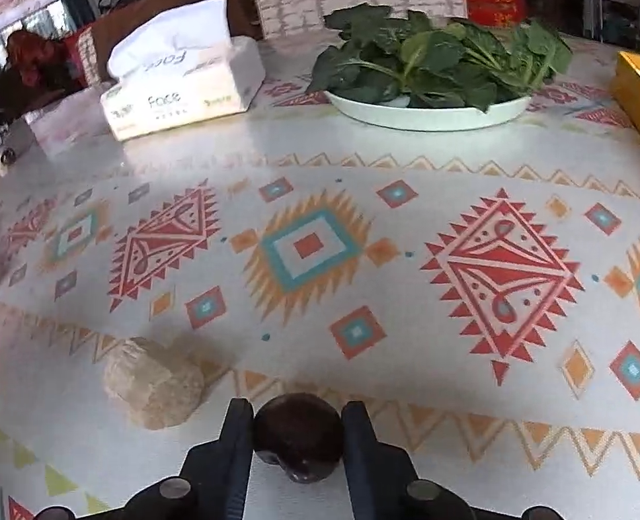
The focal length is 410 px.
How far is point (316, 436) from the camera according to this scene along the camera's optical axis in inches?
4.16

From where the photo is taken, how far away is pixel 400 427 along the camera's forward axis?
0.124m

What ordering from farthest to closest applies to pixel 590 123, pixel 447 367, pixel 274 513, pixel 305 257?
1. pixel 590 123
2. pixel 305 257
3. pixel 447 367
4. pixel 274 513

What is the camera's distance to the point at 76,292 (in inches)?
8.19

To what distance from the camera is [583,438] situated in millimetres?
105

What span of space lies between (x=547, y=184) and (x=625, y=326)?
0.312ft

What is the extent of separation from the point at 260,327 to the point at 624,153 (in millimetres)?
256

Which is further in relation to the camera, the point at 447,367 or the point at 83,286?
the point at 83,286

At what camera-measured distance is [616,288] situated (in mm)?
142

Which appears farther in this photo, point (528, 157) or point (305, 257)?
point (528, 157)

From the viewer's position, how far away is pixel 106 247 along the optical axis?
0.234 m

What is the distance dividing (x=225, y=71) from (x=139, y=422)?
277 millimetres

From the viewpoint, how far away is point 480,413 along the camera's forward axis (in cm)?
12.1

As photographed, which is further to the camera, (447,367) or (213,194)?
(213,194)

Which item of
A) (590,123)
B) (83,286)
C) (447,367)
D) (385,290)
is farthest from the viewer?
(590,123)

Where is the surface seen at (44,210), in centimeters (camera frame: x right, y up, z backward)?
(-24.7, 5.2, -30.5)

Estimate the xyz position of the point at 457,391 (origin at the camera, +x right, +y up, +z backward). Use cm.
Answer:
(4.8, -4.4, -12.8)

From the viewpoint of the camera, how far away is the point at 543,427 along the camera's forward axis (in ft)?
0.367

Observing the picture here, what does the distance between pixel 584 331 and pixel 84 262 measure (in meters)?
0.271

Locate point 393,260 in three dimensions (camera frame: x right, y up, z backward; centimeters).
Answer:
(3.2, 0.0, -17.7)

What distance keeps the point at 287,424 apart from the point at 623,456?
11.4 cm

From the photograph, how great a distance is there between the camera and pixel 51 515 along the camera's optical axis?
0.177 ft

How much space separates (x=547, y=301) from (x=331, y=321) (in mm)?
90
